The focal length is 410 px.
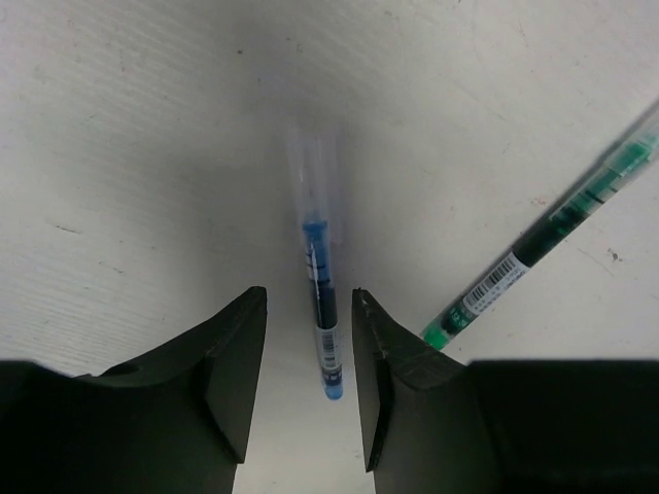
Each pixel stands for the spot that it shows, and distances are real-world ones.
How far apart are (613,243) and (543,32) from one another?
9.7 centimetres

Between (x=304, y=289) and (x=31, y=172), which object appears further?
(x=304, y=289)

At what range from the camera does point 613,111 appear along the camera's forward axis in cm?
12.7

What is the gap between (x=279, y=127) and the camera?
0.12 m

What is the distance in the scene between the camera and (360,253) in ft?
0.51

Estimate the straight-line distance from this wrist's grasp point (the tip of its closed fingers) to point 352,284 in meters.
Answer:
0.03

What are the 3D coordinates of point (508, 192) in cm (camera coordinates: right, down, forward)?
(6.7, -2.1, 14.4)

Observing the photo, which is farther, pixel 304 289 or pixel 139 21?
pixel 304 289

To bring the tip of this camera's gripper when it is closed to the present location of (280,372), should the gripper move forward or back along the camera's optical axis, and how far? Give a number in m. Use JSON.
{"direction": "forward", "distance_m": 0.052}

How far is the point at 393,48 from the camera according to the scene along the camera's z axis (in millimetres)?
111

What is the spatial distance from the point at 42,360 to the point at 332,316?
135 millimetres

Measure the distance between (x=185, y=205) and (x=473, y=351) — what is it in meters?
0.15

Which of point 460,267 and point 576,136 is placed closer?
point 576,136

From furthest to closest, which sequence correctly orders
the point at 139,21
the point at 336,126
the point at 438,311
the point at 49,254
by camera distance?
the point at 438,311 → the point at 49,254 → the point at 336,126 → the point at 139,21

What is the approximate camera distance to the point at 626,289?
0.18 meters

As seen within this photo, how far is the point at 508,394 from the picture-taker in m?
0.03

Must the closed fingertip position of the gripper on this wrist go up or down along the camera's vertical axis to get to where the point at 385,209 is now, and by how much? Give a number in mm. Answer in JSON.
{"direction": "up", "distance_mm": 32}

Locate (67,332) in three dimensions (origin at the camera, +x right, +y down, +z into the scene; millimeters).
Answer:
(-110, 35, 173)

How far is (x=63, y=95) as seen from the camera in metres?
0.11

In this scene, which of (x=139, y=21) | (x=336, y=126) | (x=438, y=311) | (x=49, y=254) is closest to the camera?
(x=139, y=21)

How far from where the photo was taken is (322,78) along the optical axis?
0.11 metres

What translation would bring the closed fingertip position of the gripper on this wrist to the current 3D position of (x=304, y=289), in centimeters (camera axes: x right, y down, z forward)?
(-0.2, -0.1, 1.7)

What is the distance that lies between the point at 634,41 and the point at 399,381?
0.12 m

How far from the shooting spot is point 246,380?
0.379 feet

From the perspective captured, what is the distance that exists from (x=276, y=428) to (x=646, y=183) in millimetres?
214

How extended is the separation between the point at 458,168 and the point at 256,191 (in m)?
0.07

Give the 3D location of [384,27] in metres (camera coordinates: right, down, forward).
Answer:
(0.017, -0.060, 0.107)
